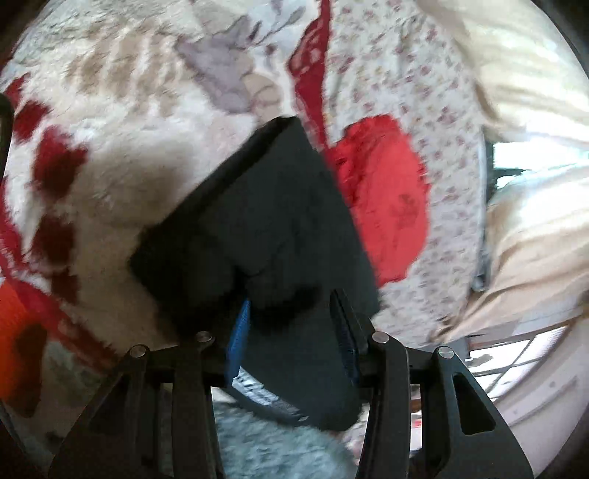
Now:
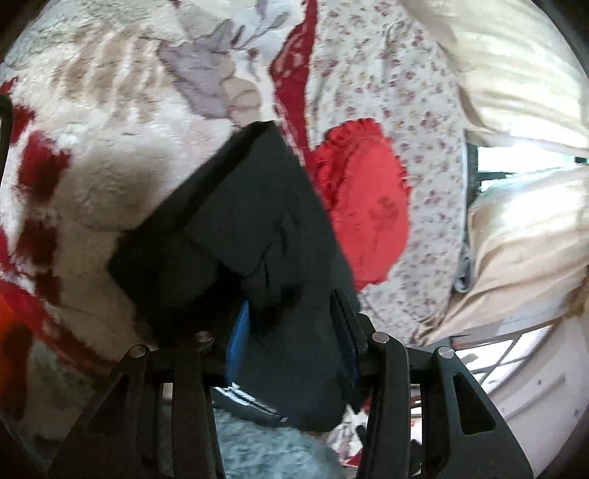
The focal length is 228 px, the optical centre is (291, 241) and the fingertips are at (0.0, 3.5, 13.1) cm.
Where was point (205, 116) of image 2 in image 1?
[226, 112]
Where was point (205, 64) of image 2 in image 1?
[223, 60]
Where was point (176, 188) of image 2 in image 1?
[199, 183]
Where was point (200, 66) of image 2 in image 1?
[218, 61]
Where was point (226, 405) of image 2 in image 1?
[247, 405]
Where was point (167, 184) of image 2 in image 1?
[191, 179]
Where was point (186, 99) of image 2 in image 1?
[206, 94]
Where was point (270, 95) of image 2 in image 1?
[288, 91]
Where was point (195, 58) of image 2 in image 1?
[213, 53]
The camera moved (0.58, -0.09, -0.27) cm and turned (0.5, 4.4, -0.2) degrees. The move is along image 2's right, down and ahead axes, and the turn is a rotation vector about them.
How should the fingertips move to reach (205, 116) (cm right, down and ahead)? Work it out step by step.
Match in image 1: (226, 112)
Lens distortion: too large to triangulate
Depth ≈ 13.6 cm
Right of the camera ≈ -6.1 cm
Down from the camera ≈ -8.8 cm
From the fingertips = (right, down, depth) - fingertips = (-6.1, -8.8, 13.6) - (0.0, 3.5, 13.1) = (-6.1, -12.3, 0.5) cm
Is that point where the fingertips would close? no
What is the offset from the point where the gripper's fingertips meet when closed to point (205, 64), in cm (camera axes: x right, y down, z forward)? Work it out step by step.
Match in image 1: (223, 60)
Lens distortion: too large to triangulate
Depth ≈ 13.4 cm
Right of the camera ≈ -7.0 cm
Down from the camera ≈ -14.4 cm
From the fingertips = (right, down, depth) - fingertips = (-7.0, -14.4, 13.4) - (0.0, 3.5, 13.1) = (-7.0, -17.9, 0.3) cm
Is that point where the fingertips would close? no
